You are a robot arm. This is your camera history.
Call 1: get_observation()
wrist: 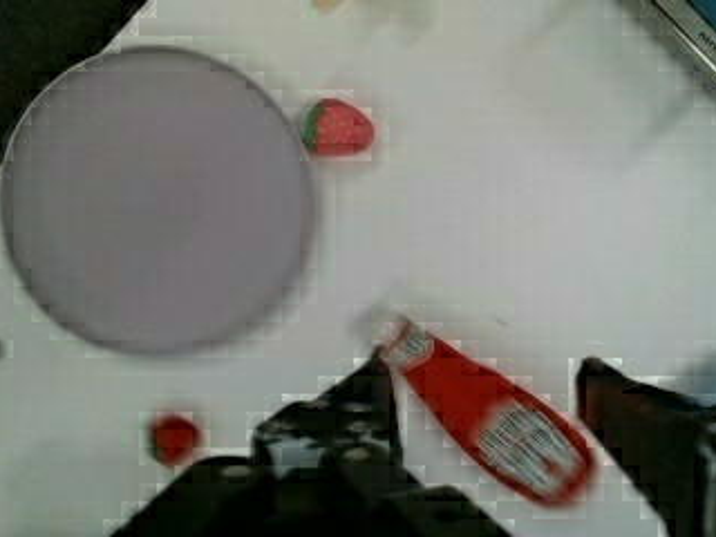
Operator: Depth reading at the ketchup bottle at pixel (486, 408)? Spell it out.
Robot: fifty-two centimetres
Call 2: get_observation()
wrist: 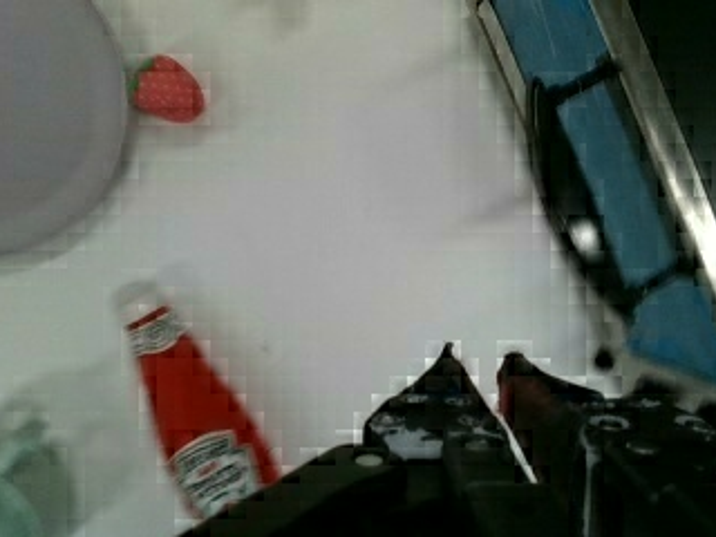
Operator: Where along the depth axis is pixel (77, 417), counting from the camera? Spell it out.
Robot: forty-two centimetres
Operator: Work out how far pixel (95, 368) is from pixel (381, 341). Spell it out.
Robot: seventeen centimetres
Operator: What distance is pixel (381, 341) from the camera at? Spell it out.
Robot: forty-four centimetres
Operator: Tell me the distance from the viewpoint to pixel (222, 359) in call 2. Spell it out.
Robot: forty-three centimetres
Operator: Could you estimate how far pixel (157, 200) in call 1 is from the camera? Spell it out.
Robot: forty-eight centimetres
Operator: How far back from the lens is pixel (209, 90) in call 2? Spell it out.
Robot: forty-one centimetres
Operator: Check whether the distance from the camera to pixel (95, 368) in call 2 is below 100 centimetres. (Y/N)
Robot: Y
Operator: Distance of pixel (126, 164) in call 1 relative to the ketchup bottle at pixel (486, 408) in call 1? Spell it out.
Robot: thirty-one centimetres
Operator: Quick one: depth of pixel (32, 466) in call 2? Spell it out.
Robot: forty-one centimetres
